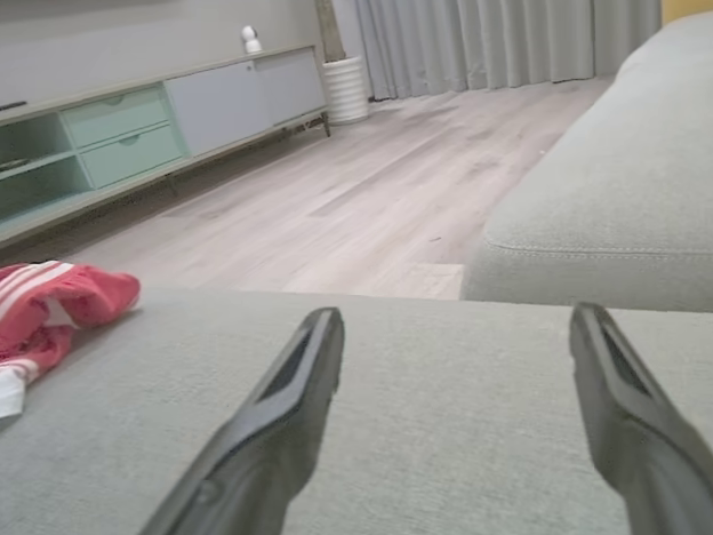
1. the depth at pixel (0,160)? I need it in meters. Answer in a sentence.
From the lens, pixel (0,160) is about 2.11 metres away.
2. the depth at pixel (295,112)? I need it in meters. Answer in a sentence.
From the lens, pixel (295,112) is about 3.07 metres away.
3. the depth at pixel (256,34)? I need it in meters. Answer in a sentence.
From the lens, pixel (256,34) is about 3.32 metres away.
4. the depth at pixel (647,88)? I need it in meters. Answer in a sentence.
From the lens, pixel (647,88) is about 0.96 metres away.
